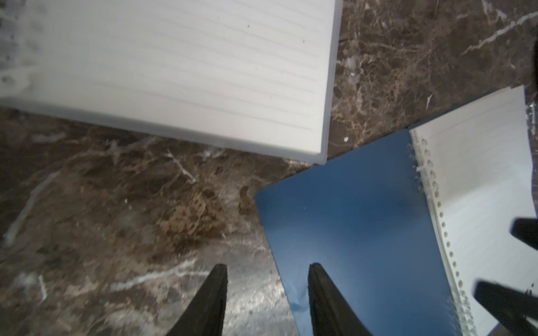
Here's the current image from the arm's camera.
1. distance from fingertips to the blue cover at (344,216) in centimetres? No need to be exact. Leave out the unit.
9
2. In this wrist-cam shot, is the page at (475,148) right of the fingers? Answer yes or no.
yes
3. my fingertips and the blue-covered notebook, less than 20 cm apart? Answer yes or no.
yes
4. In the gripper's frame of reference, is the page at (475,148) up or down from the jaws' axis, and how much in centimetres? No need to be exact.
up: 2
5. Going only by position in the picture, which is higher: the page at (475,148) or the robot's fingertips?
the page at (475,148)
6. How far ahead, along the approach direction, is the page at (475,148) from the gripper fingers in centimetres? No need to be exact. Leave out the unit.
11
